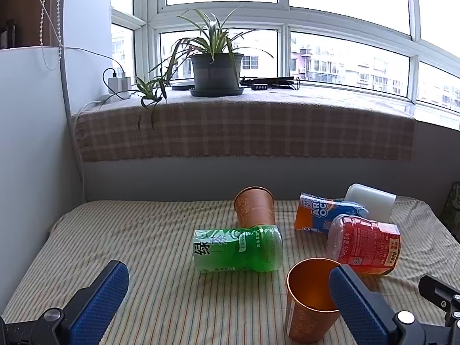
If the camera's view of one object were obstructed by the other after lining them up, which would be doing the obstructing, the green bottle at [255, 248] or the orange metal cup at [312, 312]?
Answer: The orange metal cup.
Relative to the orange metal cup, does the green bottle at [255, 248] belong to the foreground or the background of the shot?
Answer: The background.
If fog creeps into the image from the top edge, which of the orange metal cup or the orange-and-blue packet at [316, 214] is swallowed first?
Answer: The orange-and-blue packet.
